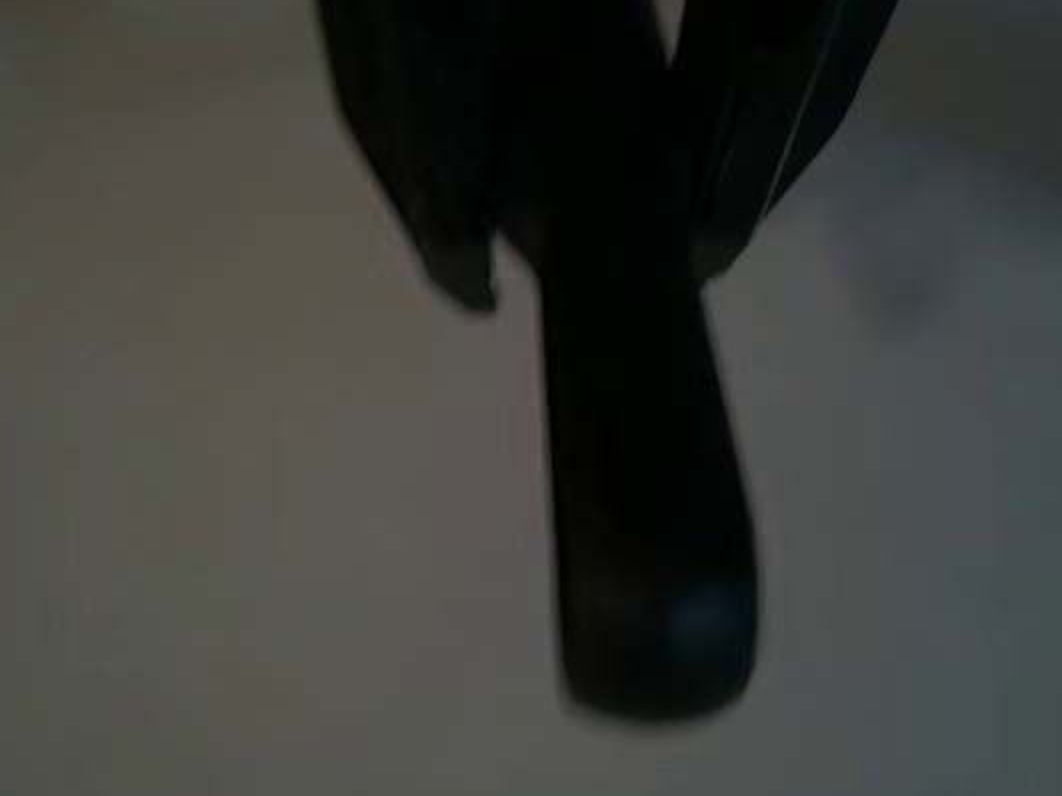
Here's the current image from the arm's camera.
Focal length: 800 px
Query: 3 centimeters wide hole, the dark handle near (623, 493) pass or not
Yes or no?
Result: yes
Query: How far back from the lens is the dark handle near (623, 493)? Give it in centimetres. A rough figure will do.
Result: About 6 centimeters.
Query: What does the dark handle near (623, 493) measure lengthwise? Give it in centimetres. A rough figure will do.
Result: About 4 centimeters, I think.
